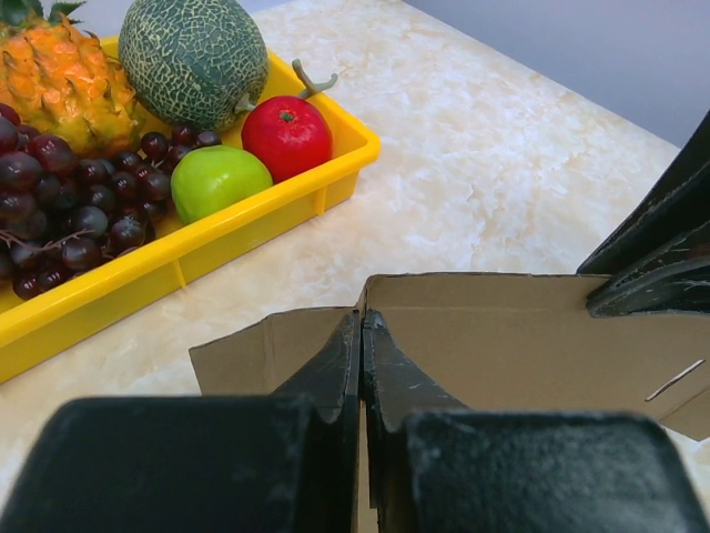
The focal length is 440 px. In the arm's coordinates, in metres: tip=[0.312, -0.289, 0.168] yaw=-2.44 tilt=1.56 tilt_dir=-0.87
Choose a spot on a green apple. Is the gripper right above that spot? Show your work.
Green apple: pixel (215, 177)
Spot straight below the gripper: (331, 454)
Error right in the picture ≈ -0.093 m
Error up in the picture ≈ 0.157 m
Picture right, in the arm's axes = (cos(yaw), sin(yaw)) = (cos(-2.44), sin(-2.44)) = (-0.764, -0.645)
Picture up, in the arm's axes = (-sin(yaw), cos(yaw)) = (0.645, -0.764)
Move = error right × picture right + error up × picture up = -0.093 × (-0.764, -0.645) + 0.157 × (0.645, -0.764) = (0.172, -0.060) m
New position = tip + move = (0.312, -0.289) + (0.172, -0.060) = (0.484, -0.349) m
Length of the move = √(0.172² + (-0.060)²) = 0.182 m
Lined up (within 0.02 m)? 0.182 ≥ 0.02, so no
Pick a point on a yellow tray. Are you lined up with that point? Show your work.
Yellow tray: pixel (40, 327)
Spot straight below the gripper: (331, 454)
Error right in the picture ≈ -0.170 m
Error up in the picture ≈ 0.047 m
Picture right, in the arm's axes = (cos(yaw), sin(yaw)) = (cos(-2.44), sin(-2.44)) = (-0.764, -0.645)
Picture up, in the arm's axes = (-sin(yaw), cos(yaw)) = (0.645, -0.764)
Move = error right × picture right + error up × picture up = -0.170 × (-0.764, -0.645) + 0.047 × (0.645, -0.764) = (0.160, 0.074) m
New position = tip + move = (0.312, -0.289) + (0.160, 0.074) = (0.472, -0.215) m
Length of the move = √(0.160² + 0.074²) = 0.176 m
Lined up (within 0.02 m)? 0.176 ≥ 0.02, so no
